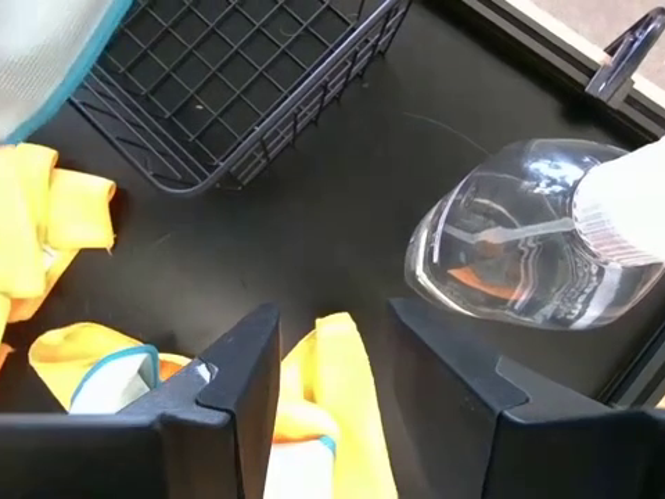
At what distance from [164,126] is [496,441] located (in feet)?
1.155

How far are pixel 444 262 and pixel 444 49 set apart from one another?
0.215 meters

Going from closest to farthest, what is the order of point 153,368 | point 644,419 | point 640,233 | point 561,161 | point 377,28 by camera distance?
1. point 644,419
2. point 640,233
3. point 561,161
4. point 153,368
5. point 377,28

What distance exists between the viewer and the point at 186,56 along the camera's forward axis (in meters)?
0.359

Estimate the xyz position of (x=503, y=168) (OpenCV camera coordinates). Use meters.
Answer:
(0.071, -0.034, 0.192)

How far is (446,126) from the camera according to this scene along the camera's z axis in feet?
1.147

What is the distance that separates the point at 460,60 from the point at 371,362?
240 millimetres

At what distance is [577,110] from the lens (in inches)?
13.71

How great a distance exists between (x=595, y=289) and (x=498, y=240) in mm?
40

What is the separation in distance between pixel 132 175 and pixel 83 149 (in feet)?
0.158

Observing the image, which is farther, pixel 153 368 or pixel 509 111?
pixel 509 111

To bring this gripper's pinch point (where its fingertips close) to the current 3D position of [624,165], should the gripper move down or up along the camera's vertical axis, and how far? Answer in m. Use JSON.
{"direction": "up", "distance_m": 0.041}

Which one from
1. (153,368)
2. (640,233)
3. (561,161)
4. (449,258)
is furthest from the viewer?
(153,368)

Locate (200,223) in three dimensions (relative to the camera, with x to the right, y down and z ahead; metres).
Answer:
(-0.103, -0.020, 0.345)

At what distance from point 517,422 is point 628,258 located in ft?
0.329

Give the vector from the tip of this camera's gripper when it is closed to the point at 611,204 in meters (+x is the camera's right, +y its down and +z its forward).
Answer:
(0.074, -0.030, 0.019)

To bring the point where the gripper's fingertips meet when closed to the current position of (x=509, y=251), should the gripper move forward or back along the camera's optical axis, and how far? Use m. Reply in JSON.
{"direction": "forward", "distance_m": 0.075}

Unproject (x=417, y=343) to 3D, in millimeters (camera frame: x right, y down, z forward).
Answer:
(16, 18, 89)

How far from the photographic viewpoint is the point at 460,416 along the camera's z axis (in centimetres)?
7.4

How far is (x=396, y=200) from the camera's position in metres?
0.345

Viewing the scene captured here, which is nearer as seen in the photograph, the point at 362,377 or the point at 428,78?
the point at 362,377

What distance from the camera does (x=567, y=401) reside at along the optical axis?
0.064 m

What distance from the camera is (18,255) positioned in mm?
318

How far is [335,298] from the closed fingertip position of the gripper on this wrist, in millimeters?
230

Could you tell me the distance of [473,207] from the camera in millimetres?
199

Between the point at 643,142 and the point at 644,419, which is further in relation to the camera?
the point at 643,142

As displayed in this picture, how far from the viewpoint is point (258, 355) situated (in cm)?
7.5
